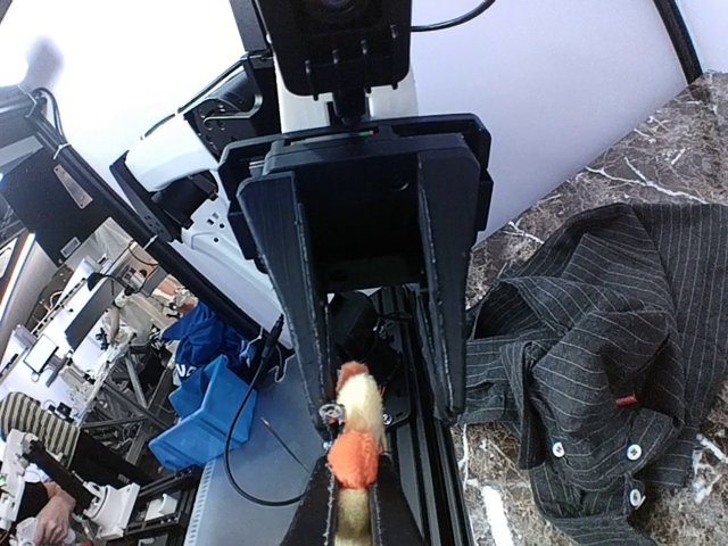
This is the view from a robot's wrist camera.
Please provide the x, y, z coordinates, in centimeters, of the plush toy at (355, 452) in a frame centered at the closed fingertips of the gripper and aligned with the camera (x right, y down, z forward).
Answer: [0.0, -1.2, -1.3]
